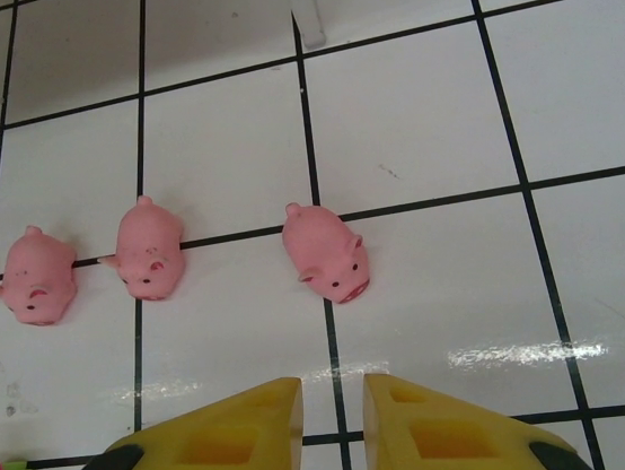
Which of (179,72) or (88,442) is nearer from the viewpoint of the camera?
(88,442)

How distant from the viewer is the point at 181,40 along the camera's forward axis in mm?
278

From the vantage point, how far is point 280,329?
8.42 inches

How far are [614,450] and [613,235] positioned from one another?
8.8 centimetres

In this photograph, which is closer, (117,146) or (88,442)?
(88,442)

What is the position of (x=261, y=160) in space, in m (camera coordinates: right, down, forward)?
(-0.028, -0.040, 0.241)

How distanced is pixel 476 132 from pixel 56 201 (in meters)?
0.239

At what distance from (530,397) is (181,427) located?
16.3 centimetres

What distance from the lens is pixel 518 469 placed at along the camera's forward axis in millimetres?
56

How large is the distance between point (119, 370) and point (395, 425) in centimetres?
19.7

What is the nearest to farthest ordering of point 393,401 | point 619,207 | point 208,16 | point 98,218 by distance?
1. point 393,401
2. point 619,207
3. point 98,218
4. point 208,16

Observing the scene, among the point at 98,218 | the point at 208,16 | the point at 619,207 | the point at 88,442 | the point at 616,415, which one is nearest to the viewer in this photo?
the point at 616,415

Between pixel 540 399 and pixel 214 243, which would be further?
pixel 214 243

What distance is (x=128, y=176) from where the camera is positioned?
25.8 centimetres

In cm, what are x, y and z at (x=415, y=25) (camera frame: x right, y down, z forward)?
(5.7, -11.5, 24.3)

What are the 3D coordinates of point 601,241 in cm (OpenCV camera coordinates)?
(12.8, 0.3, 19.3)

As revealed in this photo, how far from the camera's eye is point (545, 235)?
19.9 centimetres

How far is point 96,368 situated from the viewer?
0.229 meters

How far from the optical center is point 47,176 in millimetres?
271

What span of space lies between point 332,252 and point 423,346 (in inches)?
2.32

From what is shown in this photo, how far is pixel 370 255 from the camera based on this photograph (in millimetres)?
214

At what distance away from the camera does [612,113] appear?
20.7 cm

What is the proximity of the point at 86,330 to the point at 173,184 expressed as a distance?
0.090 meters
